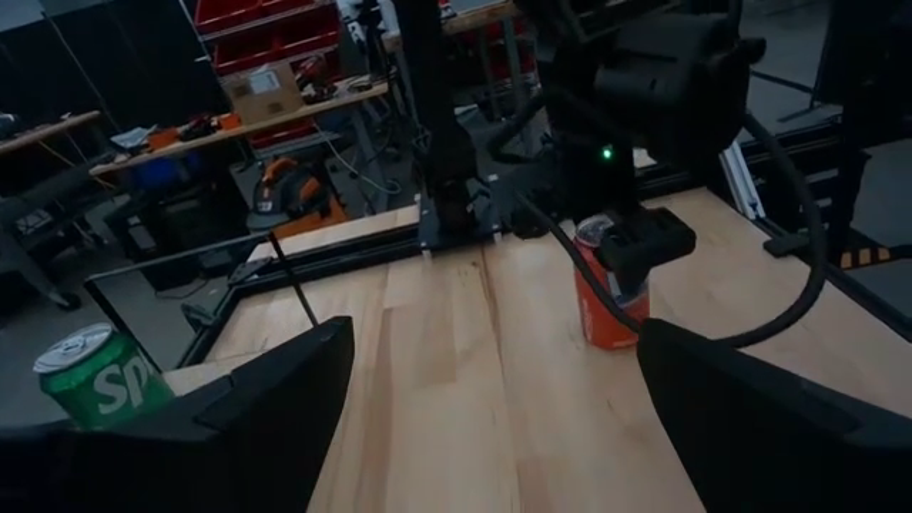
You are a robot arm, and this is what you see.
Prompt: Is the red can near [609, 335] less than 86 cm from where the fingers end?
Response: yes

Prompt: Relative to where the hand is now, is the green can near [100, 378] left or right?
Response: left

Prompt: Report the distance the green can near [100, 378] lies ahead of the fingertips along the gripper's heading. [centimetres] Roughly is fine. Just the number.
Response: 21

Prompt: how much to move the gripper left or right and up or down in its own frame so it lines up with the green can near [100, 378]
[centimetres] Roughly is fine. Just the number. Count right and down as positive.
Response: [-29, 15]

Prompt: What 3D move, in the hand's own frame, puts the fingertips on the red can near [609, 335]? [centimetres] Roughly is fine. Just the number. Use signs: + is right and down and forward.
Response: [13, 16, 29]

